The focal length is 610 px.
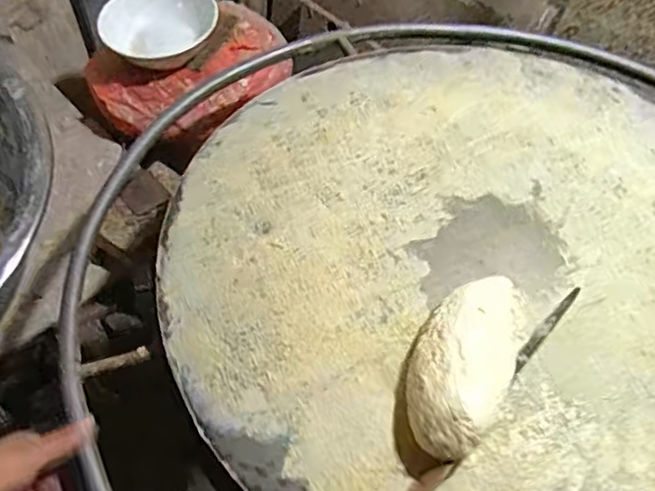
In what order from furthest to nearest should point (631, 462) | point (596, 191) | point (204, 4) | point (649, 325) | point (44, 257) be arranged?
point (204, 4)
point (44, 257)
point (596, 191)
point (649, 325)
point (631, 462)

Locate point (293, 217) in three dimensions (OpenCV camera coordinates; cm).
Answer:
(-3.7, -2.9, 62.7)

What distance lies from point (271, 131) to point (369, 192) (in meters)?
0.140

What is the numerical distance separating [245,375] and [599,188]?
0.425 meters

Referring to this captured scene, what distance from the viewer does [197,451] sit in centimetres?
129.1

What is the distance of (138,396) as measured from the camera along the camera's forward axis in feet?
4.322

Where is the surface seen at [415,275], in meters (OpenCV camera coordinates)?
(0.082, 0.029, 0.597)

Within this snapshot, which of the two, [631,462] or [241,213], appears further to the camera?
[241,213]

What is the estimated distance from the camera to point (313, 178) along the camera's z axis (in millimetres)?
659

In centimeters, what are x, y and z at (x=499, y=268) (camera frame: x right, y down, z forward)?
(16.1, 2.3, 60.6)

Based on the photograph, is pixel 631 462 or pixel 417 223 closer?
pixel 631 462

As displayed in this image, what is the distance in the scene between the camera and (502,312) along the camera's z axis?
1.812 feet

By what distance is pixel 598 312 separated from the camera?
23.10 inches

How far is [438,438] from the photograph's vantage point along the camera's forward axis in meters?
0.470

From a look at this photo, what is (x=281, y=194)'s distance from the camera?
0.643 metres

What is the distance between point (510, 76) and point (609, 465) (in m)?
0.462

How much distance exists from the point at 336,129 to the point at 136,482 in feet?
3.108

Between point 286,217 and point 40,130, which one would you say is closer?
point 286,217

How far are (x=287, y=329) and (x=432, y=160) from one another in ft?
0.867

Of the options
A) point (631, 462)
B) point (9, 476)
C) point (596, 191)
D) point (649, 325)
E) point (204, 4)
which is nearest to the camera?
point (9, 476)

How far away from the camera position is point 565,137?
2.354 feet

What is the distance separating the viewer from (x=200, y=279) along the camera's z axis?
0.571m

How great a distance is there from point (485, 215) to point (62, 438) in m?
0.455
